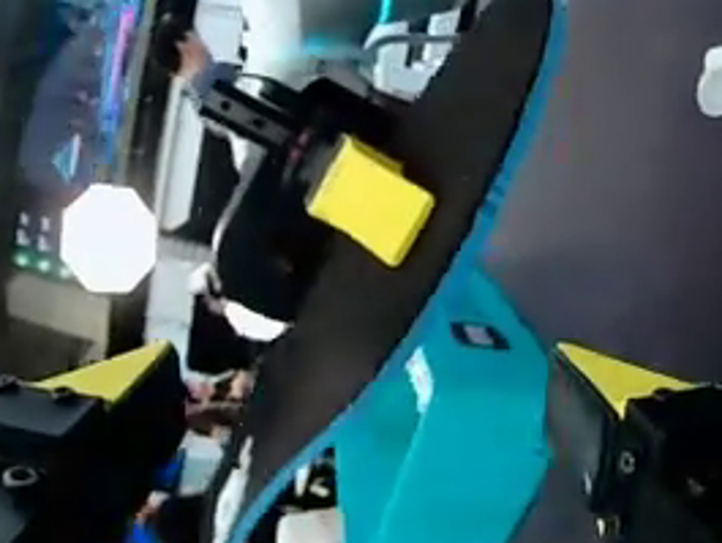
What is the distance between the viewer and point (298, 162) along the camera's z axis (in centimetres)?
22.9

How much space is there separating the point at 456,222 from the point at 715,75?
101 millimetres

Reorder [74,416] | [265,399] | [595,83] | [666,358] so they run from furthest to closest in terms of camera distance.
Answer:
[595,83], [666,358], [265,399], [74,416]

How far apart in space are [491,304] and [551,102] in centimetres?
24.4

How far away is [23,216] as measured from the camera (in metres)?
5.395

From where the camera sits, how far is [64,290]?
578.2cm

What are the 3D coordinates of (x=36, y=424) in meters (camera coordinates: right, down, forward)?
(-0.043, 0.023, 0.069)

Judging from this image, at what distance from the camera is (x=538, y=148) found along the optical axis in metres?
0.648

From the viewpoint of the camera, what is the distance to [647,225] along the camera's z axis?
42.4 cm

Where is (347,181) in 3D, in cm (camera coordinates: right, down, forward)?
(-0.4, -2.6, 16.6)

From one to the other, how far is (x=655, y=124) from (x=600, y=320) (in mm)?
173

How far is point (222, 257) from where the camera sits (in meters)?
0.262

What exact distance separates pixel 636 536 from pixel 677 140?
401 mm

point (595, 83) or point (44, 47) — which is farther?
point (44, 47)

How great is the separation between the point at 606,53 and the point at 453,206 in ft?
1.549

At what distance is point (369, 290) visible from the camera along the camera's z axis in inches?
6.60

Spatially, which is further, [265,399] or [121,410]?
[265,399]

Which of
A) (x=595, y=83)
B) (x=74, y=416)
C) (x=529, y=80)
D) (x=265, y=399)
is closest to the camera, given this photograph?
(x=74, y=416)

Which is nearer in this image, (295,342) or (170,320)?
(295,342)

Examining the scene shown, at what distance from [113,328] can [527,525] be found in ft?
20.779

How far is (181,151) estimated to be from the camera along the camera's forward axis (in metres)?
5.891

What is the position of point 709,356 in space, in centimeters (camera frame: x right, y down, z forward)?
(22.6, 6.8, 33.1)

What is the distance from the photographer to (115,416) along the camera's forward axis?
8.4cm
